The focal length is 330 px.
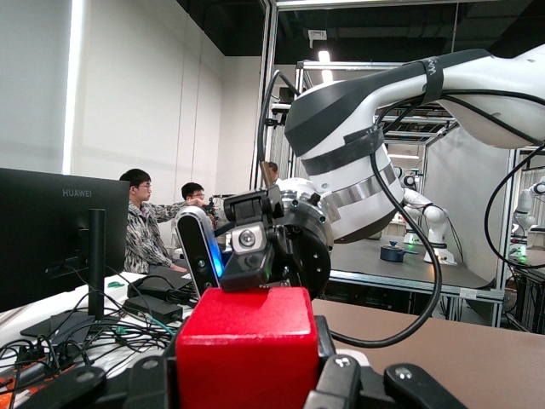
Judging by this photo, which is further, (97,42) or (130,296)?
(97,42)

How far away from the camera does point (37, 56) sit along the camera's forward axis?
7.743ft

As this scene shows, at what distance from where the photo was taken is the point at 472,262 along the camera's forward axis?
2306 mm

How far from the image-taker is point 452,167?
3.033 metres

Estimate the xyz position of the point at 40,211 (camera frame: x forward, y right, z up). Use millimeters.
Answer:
(796, -572, -8)

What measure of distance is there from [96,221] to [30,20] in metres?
2.295

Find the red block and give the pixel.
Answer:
(247,350)

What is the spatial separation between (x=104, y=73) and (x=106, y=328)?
9.349ft

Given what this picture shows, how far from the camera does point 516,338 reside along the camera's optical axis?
1.130m

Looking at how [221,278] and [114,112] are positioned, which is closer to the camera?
[221,278]

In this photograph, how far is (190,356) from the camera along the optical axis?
0.111m

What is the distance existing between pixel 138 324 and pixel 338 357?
3.023 feet

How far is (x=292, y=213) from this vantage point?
286mm

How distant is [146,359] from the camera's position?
11.7 cm

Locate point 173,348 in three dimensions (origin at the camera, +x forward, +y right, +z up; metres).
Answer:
(0.129, -0.040, -0.055)

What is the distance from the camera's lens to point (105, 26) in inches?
115.41

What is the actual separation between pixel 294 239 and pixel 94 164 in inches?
123.11

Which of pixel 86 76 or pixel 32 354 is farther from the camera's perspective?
pixel 86 76
